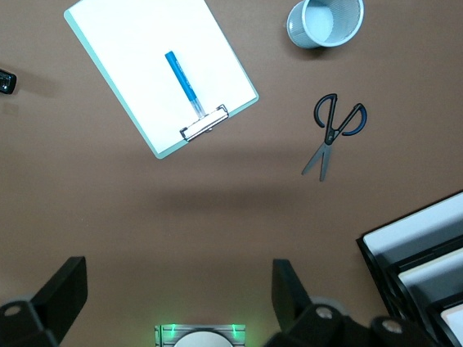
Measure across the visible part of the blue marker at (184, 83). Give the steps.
Actual size ≈ 12.7 cm
Edges: (168, 52), (202, 116)
Size in pixels = √((202 - 168)² + (116 - 52)²) = 72 px
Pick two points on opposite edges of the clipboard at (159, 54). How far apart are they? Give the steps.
Actual size ≈ 22.1 cm
Edges: (110, 87), (214, 19)
Size in pixels = √((214 - 110)² + (87 - 19)²) = 124 px
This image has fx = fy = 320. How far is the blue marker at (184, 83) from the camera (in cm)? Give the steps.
Depth = focal length × actual size / size in pixels = 320 × 12.7 / 72 = 56.4 cm
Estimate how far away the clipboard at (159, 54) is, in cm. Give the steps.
Depth = focal length × actual size / size in pixels = 320 × 22.1 / 124 = 57.0 cm
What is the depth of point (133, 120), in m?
0.587
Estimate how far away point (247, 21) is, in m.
0.548
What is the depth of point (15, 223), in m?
0.634
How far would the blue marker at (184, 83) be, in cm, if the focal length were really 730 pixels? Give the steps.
Depth = focal length × actual size / size in pixels = 730 × 12.7 / 72 = 128.8 cm
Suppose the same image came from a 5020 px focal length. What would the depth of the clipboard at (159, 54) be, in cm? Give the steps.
Depth = focal length × actual size / size in pixels = 5020 × 22.1 / 124 = 894.7 cm
